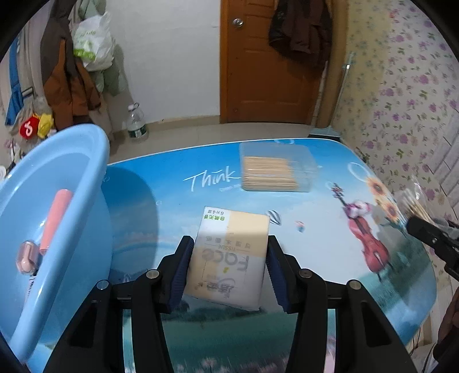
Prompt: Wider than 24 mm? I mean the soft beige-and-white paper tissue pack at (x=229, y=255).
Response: yes

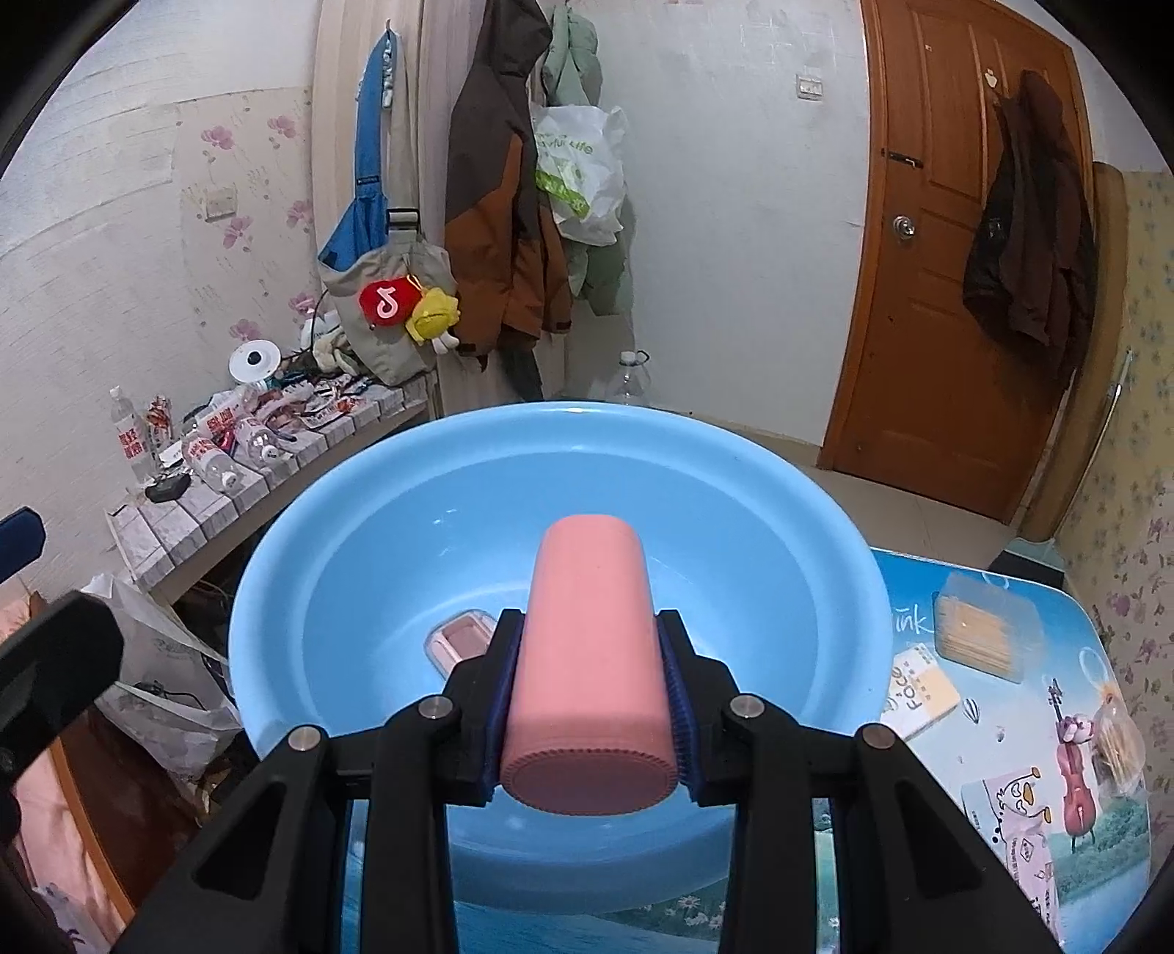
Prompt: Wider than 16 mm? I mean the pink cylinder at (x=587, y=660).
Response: yes

